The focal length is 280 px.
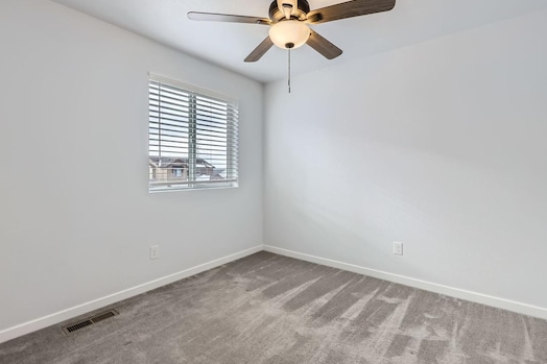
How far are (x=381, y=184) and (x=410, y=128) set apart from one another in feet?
2.07

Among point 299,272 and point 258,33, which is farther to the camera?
point 299,272

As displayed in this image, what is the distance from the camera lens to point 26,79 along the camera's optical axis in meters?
2.01

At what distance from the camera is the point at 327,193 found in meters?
3.41

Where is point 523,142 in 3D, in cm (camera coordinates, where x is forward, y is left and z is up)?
(224, -202, 32)

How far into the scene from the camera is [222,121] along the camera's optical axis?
11.4ft

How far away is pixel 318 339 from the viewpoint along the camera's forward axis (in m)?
1.99

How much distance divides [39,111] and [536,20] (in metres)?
3.86

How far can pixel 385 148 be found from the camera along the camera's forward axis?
294 cm

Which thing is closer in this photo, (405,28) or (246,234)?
(405,28)

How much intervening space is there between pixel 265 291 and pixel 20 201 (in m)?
2.05

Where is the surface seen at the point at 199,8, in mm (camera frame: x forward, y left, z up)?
(2143, 567, 1345)

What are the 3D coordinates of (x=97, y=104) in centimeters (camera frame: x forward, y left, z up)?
(238, 147, 65)

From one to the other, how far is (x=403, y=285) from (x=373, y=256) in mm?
391

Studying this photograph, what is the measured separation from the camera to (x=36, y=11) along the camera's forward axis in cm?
203

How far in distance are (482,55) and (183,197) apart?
123 inches

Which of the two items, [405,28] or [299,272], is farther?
[299,272]

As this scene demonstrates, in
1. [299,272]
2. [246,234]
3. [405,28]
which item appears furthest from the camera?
[246,234]

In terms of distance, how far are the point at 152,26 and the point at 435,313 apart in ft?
11.1

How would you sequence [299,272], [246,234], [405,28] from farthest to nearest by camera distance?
[246,234] → [299,272] → [405,28]

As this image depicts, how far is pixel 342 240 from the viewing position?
3306mm

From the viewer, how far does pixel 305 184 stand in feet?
11.8

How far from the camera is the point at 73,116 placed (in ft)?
7.37
